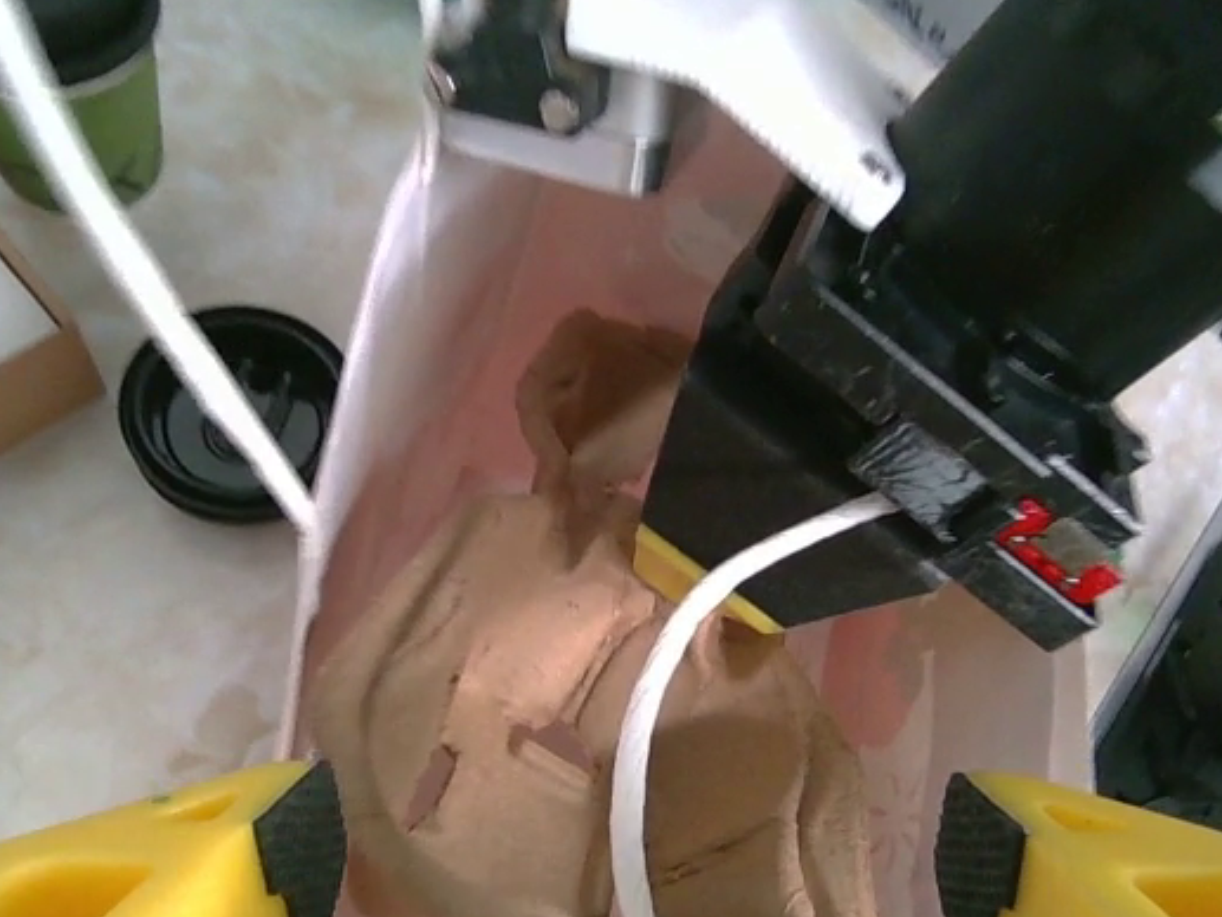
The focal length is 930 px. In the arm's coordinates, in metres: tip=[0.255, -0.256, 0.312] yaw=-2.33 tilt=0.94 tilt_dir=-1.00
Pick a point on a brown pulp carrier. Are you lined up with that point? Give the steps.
Brown pulp carrier: at (488, 752)
Going straight down, the gripper lands at: (485, 861)
Offset right in the image ≈ 0.001 m
Offset up in the image ≈ 0.021 m
Image right, in the arm's axes = (cos(yaw), sin(yaw)) = (cos(-2.33), sin(-2.33)) = (-0.688, -0.725)
Image up, in the arm's axes = (-sin(yaw), cos(yaw)) = (0.725, -0.688)
Move = offset right * image right + offset up * image up = 0.001 * (-0.688, -0.725) + 0.021 * (0.725, -0.688) = (0.015, -0.015) m
New position = tip + move = (0.255, -0.256) + (0.015, -0.015) = (0.270, -0.271) m
Length of the move = sqrt(0.015^2 + (-0.015)^2) = 0.021 m
Lined up (within 0.02 m)? 0.021 >= 0.02, so no
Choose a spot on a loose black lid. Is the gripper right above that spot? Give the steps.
Loose black lid: at (284, 384)
Going straight down, the gripper lands at: (485, 861)
Offset right in the image ≈ -0.069 m
Offset up in the image ≈ 0.194 m
Image right, in the arm's axes = (cos(yaw), sin(yaw)) = (cos(-2.33), sin(-2.33)) = (-0.688, -0.725)
Image up, in the arm's axes = (-sin(yaw), cos(yaw)) = (0.725, -0.688)
Move = offset right * image right + offset up * image up = -0.069 * (-0.688, -0.725) + 0.194 * (0.725, -0.688) = (0.188, -0.083) m
New position = tip + move = (0.255, -0.256) + (0.188, -0.083) = (0.443, -0.339) m
Length of the move = sqrt(0.188^2 + (-0.083)^2) = 0.206 m
Lined up (within 0.02 m)? 0.206 >= 0.02, so no
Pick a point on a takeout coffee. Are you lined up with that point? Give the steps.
Takeout coffee: at (95, 1)
Going straight down, the gripper lands at: (485, 861)
Offset right in the image ≈ -0.144 m
Offset up in the image ≈ 0.275 m
Image right, in the arm's axes = (cos(yaw), sin(yaw)) = (cos(-2.33), sin(-2.33)) = (-0.688, -0.725)
Image up, in the arm's axes = (-sin(yaw), cos(yaw)) = (0.725, -0.688)
Move = offset right * image right + offset up * image up = -0.144 * (-0.688, -0.725) + 0.275 * (0.725, -0.688) = (0.298, -0.085) m
New position = tip + move = (0.255, -0.256) + (0.298, -0.085) = (0.553, -0.341) m
Length of the move = sqrt(0.298^2 + (-0.085)^2) = 0.310 m
Lined up (within 0.02 m)? 0.310 >= 0.02, so no
